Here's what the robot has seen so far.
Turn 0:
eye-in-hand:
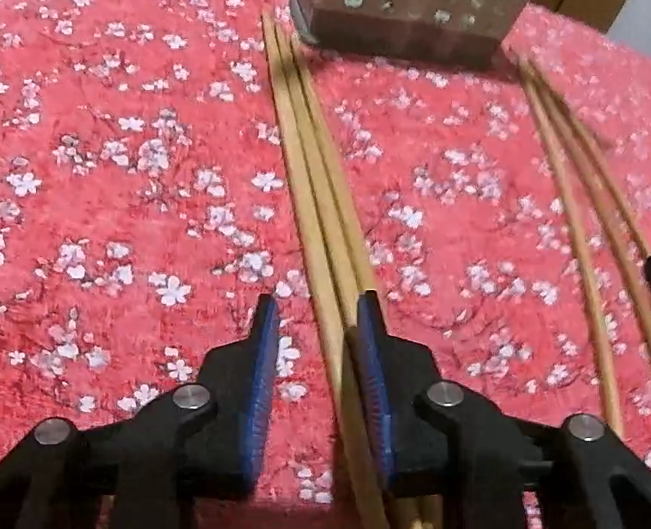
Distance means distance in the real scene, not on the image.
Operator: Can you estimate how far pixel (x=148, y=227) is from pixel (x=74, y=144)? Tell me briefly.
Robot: It comes to 0.049 m.
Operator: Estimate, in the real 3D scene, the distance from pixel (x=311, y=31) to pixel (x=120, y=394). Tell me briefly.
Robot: It comes to 0.198 m.
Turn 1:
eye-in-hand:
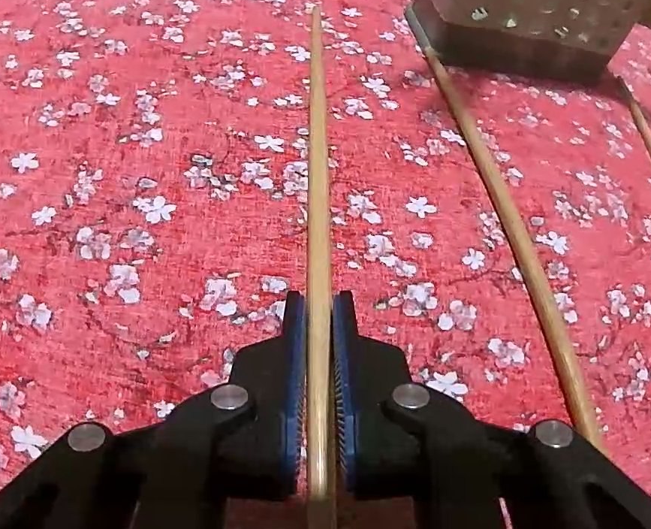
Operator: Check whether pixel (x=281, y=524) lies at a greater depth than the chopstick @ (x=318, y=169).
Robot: No
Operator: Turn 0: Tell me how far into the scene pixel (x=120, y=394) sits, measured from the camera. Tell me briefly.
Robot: Pixel (x=120, y=394) sits about 0.119 m away.
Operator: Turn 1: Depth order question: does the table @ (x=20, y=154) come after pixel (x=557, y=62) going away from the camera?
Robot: No
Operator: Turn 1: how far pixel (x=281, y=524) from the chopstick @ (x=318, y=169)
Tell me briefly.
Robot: Looks like 0.114 m.
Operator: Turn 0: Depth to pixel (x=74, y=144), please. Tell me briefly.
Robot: It's about 0.155 m away.
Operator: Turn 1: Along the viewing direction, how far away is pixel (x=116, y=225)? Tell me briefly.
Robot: Around 0.137 m.
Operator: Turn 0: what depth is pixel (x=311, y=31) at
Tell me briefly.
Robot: I'd estimate 0.223 m.
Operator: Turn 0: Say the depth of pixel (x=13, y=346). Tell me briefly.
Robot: 0.114 m.
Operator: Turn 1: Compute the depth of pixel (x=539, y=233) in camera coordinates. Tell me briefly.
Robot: It's about 0.168 m away.
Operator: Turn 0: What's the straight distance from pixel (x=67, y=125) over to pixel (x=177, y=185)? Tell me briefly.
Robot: Around 0.056 m, point to point.
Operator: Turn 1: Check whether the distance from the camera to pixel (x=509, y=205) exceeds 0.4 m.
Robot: No
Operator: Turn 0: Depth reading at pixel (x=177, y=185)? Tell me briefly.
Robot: It's about 0.160 m away.
